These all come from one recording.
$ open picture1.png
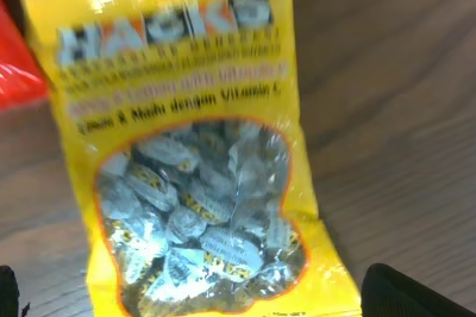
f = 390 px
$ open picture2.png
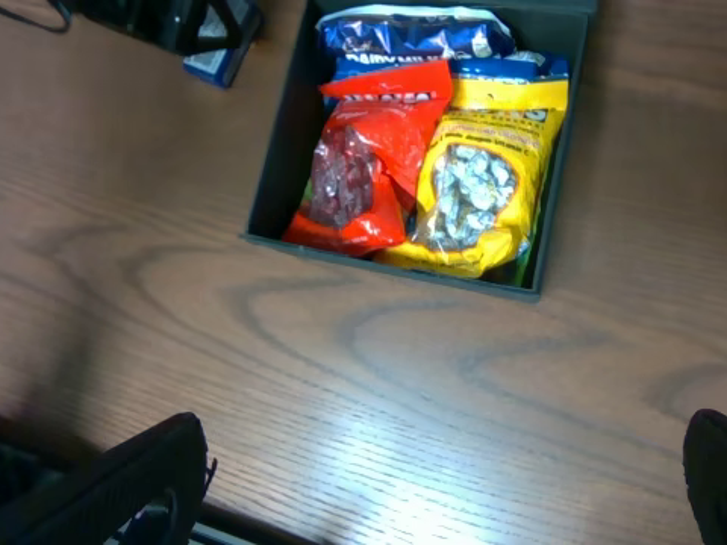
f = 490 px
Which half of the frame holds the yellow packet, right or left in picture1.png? Left.
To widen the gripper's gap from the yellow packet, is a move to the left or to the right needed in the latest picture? Left.
